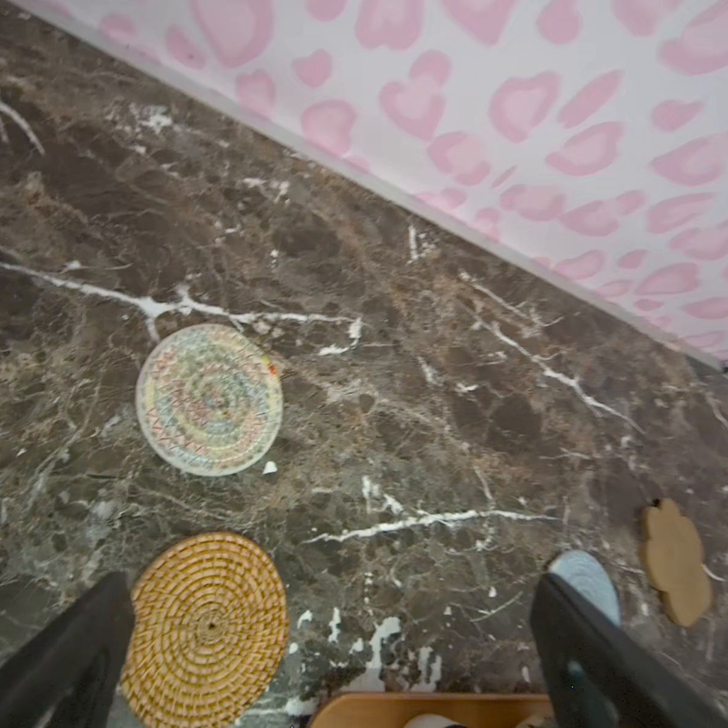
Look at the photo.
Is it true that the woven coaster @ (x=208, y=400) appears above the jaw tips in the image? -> Yes.
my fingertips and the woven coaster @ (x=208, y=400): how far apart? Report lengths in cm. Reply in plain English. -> The distance separating the woven coaster @ (x=208, y=400) from the fingertips is 22.5 cm.
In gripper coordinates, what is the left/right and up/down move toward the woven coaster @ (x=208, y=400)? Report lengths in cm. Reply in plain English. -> The in-plane displacement from the gripper axis to the woven coaster @ (x=208, y=400) amounts to 8.4 cm to the left and 7.0 cm down.
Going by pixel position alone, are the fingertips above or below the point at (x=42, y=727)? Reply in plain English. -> The fingertips appear above the point at (x=42, y=727) in the image.
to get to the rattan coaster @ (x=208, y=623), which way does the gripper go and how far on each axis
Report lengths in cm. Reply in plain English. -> The move that takes the tool tip to the rattan coaster @ (x=208, y=623), in its own frame, is 7.5 cm to the left, 17.2 cm down and 10.6 cm forward.
